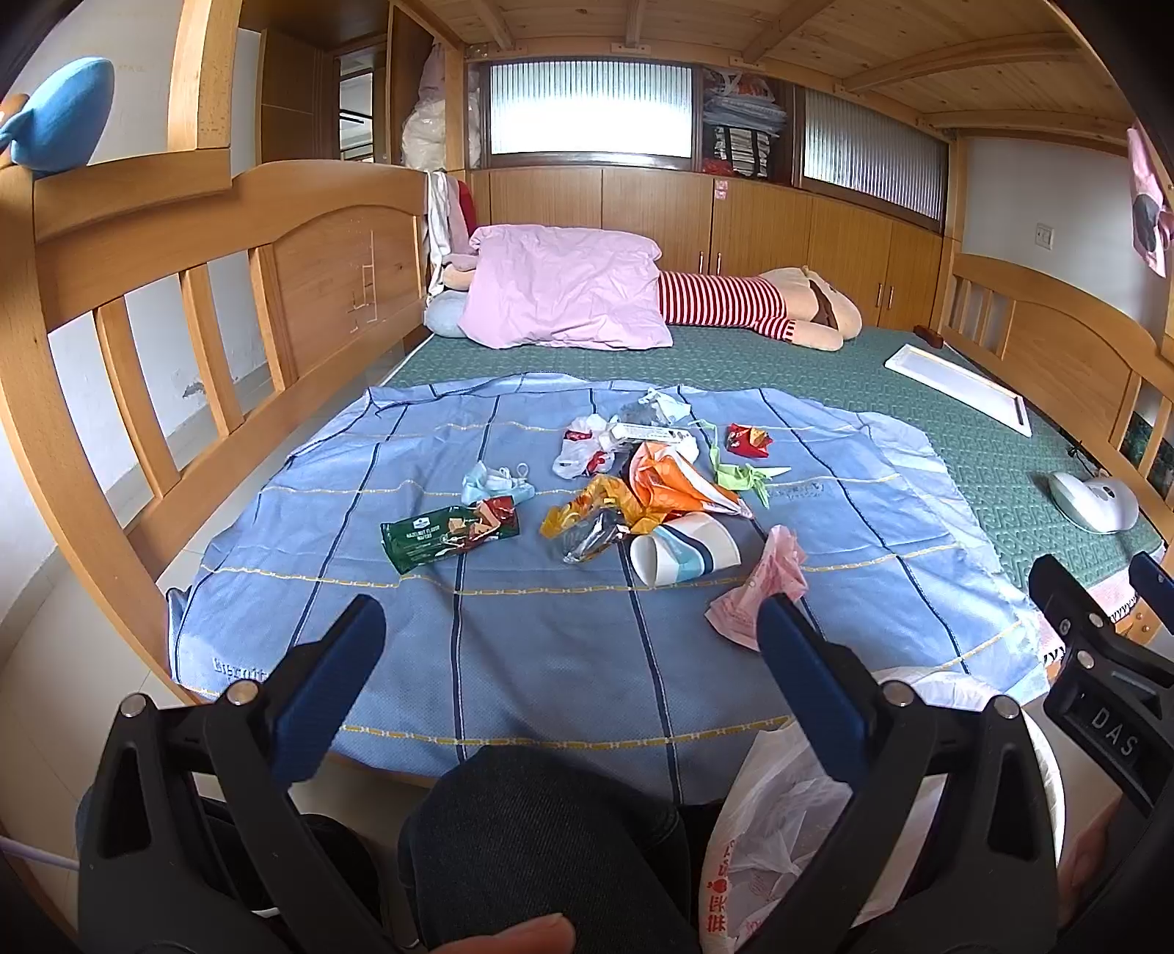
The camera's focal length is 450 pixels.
1. To push the paper cup toward the green wafer wrapper at <448, 540>, which side of the paper cup does my hand go on, left or right, from the camera's view?
[a] left
[b] right
[b] right
2. Along the camera's left-right direction, which way would the paper cup have to move to get farther from the green wafer wrapper at <448, 540>: right or left?
[a] left
[b] right
[b] right
3. Which wording, closer to or farther from, turns 'the paper cup is ___ the lens than the striped plush toy' into an incorrect statement?
[a] closer to
[b] farther from
[b] farther from
